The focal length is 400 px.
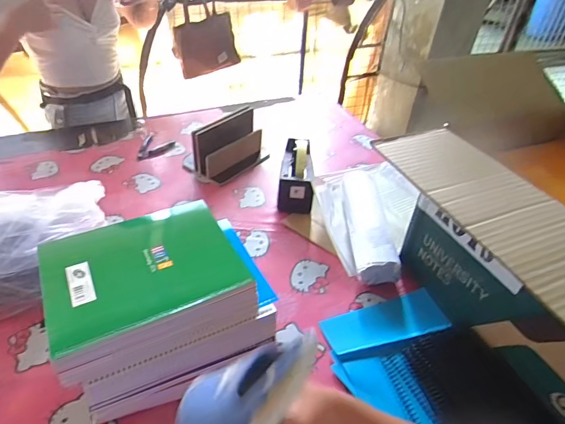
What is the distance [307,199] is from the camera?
2.872 ft

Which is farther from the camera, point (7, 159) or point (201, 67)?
point (201, 67)

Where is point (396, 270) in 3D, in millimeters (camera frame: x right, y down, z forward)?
(201, 104, 716)

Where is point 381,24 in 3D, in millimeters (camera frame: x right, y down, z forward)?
(545, -1034, 2180)

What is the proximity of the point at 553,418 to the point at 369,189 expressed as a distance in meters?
0.490

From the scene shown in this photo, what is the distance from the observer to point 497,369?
23.88 inches

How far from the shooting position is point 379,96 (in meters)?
2.317

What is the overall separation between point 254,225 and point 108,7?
2.635 feet

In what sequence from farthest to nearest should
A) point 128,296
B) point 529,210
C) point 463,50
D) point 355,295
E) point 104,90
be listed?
point 463,50 → point 104,90 → point 355,295 → point 128,296 → point 529,210

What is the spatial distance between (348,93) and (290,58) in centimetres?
57.1

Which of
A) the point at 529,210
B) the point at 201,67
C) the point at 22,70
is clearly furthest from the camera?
the point at 201,67

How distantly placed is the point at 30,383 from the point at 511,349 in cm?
68.9

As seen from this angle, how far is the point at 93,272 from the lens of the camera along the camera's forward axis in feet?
2.115

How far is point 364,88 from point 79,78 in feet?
5.912

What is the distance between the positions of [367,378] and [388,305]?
157 mm

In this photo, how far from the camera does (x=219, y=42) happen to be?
1.711 meters

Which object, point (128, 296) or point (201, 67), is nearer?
point (128, 296)

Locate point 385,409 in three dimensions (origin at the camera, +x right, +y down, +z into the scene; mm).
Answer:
(145, 278, 575)

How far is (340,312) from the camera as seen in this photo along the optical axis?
0.700m

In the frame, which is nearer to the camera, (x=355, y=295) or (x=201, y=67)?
(x=355, y=295)

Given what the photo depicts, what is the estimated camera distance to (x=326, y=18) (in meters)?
1.990

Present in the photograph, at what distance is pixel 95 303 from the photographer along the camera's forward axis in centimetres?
64.0

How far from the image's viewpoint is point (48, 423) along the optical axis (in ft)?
1.708
